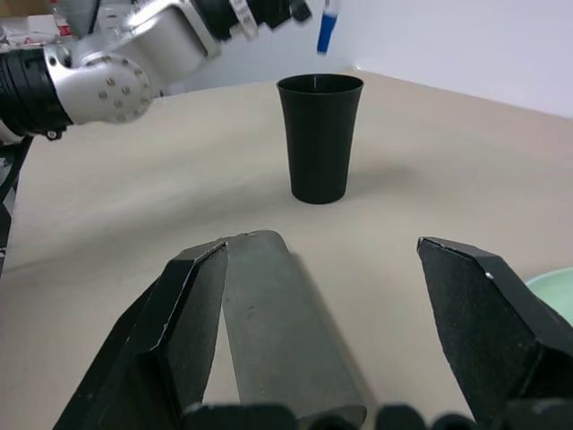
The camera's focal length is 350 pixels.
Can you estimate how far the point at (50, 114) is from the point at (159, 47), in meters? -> about 0.089 meters
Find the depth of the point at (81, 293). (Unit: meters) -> about 0.256 meters
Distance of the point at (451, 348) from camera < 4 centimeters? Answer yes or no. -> no
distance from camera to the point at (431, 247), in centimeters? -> about 9.6 centimeters
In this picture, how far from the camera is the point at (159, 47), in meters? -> about 0.236 meters
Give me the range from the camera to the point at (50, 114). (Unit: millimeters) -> about 242 millimeters
